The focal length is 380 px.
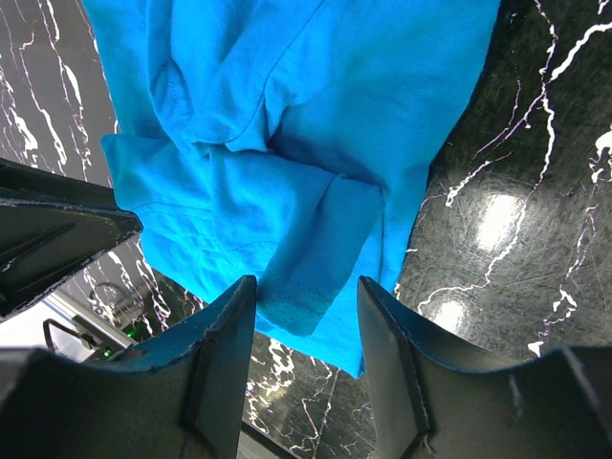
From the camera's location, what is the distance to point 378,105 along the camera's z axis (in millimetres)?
139

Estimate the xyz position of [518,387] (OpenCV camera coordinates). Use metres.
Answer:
(0.023, 0.017, 0.041)

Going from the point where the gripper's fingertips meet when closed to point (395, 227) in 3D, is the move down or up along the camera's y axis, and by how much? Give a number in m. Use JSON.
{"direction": "up", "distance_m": 0.022}

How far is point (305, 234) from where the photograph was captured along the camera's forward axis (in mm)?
153

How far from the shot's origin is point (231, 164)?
0.170m

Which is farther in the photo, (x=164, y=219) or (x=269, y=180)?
(x=164, y=219)

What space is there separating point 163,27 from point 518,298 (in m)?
0.199

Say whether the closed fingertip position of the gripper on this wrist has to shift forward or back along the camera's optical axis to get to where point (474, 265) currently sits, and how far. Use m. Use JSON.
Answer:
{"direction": "forward", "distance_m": 0.027}

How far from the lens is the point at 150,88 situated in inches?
6.90

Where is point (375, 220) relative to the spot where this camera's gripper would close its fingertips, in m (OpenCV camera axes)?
(0.030, -0.025, 0.013)

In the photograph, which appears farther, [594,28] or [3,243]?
[3,243]

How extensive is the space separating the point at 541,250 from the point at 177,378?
0.153 meters

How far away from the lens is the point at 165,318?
0.418 meters

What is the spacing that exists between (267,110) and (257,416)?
0.381m

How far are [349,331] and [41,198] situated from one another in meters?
0.176

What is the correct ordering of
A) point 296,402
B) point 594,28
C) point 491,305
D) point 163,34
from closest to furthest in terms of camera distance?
point 594,28 → point 163,34 → point 491,305 → point 296,402

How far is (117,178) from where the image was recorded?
0.769 feet

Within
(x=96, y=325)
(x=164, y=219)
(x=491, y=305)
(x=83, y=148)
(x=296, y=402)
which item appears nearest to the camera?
(x=491, y=305)

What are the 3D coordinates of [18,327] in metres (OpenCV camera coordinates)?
(-0.606, 0.195, 0.770)

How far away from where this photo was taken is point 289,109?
0.157 meters

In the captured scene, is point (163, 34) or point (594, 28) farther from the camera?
point (163, 34)

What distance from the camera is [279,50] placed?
0.435 feet

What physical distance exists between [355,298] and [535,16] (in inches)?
5.61

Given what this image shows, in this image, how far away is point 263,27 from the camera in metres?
0.141

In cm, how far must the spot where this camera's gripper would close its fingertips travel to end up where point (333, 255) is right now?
1.6

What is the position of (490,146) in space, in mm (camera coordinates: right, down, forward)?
(70, -34, 145)

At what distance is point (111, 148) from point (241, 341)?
0.599 feet
